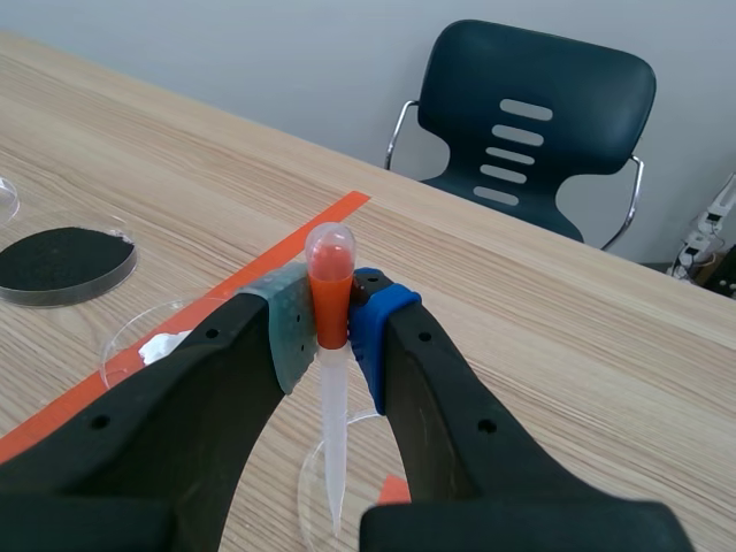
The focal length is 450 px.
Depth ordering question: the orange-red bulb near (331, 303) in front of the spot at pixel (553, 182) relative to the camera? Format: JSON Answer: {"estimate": true}
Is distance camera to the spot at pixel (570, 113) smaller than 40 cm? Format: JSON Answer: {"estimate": false}
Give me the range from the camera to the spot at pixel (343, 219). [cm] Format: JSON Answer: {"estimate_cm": 38.7}
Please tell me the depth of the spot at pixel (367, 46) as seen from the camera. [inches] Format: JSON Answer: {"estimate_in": 38.9}
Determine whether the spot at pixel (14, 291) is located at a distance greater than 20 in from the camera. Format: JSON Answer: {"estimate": false}
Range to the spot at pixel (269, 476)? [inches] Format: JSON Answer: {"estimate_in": 8.1}
